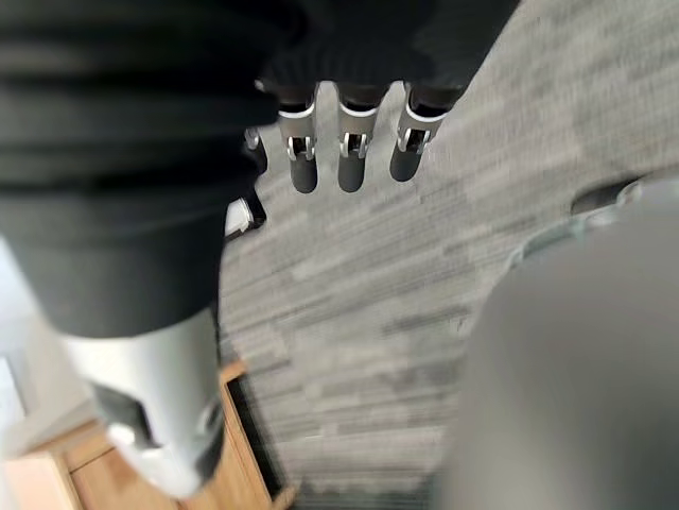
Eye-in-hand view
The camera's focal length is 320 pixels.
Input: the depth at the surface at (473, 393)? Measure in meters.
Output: 0.166 m
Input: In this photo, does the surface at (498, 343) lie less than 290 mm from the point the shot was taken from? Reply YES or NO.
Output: YES
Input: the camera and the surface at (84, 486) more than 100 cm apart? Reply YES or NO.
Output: NO
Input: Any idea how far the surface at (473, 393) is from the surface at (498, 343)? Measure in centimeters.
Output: 2.9 cm
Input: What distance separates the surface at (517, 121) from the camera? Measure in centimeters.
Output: 52.3 cm
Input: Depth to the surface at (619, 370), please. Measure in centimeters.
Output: 12.9 cm
